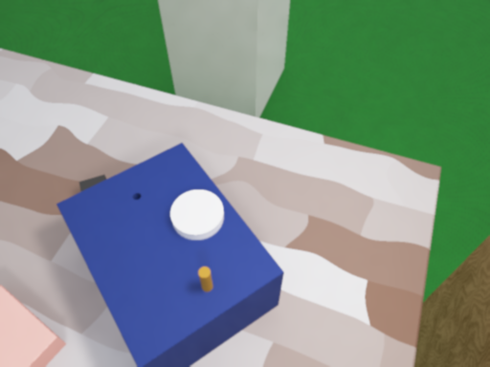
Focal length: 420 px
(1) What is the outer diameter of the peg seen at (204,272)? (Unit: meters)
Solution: 0.008
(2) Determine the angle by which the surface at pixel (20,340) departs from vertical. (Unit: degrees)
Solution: 90
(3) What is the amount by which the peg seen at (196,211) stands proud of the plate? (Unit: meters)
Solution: 0.009
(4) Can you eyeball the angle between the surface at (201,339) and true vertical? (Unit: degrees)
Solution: 0
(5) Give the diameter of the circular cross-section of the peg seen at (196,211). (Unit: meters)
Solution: 0.042
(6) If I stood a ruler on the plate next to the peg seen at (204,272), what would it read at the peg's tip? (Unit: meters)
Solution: 0.026
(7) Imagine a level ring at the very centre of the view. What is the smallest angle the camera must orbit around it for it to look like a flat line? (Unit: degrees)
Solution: 55
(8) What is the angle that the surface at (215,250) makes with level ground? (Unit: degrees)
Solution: 0
